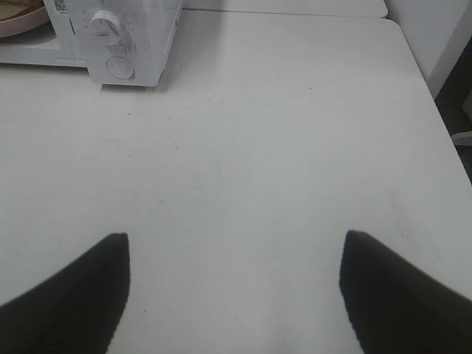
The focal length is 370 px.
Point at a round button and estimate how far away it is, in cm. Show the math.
Pixel: (120, 68)
Edges: (107, 68), (133, 68)
Size in the image = 133 - 107 = 26 px
Physical size ≈ 3.5 cm
Distance from the camera = focal length * physical size / size in the image = 370 * 3.5 / 26 = 49.8 cm
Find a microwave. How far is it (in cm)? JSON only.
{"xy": [120, 40], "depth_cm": 45.4}
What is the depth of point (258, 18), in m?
0.679
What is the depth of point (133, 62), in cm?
48.9
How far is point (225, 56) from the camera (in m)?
0.600
